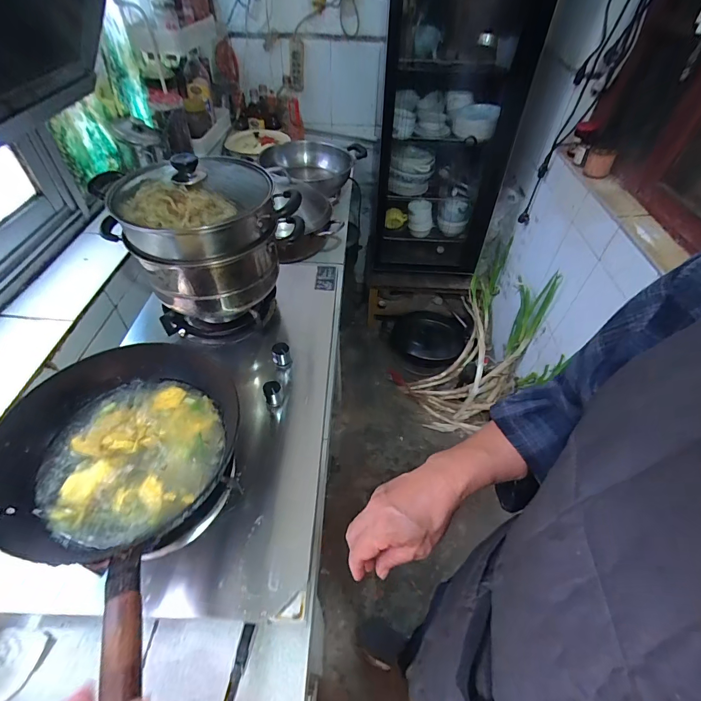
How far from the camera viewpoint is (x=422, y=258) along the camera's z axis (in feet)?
5.66

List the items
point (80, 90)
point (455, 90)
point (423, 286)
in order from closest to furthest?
point (80, 90) → point (455, 90) → point (423, 286)

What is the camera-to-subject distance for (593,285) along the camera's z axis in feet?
3.34

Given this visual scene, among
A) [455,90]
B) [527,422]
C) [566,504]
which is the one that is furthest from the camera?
[455,90]

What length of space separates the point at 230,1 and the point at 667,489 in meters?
1.87

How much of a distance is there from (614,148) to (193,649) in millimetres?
1437

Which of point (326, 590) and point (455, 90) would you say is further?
point (455, 90)

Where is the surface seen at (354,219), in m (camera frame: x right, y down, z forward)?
(0.019, -0.621, 1.774)

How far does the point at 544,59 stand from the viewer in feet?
3.93

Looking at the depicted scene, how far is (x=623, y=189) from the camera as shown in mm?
1007

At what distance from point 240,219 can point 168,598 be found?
1.776 ft

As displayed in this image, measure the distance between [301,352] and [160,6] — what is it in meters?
1.04

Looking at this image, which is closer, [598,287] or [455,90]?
[598,287]

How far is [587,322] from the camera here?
1045 millimetres

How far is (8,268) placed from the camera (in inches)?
28.83

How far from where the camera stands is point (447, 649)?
1.156ft

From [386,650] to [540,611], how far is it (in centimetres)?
116.1

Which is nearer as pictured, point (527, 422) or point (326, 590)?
point (527, 422)

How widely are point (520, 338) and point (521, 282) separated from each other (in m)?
0.22

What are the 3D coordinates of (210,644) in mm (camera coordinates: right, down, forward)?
(-196, 413, 526)

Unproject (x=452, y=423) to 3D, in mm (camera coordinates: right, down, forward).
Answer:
(446, 318, 1631)

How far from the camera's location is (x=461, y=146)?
1.39 metres

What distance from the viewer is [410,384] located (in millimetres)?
1730
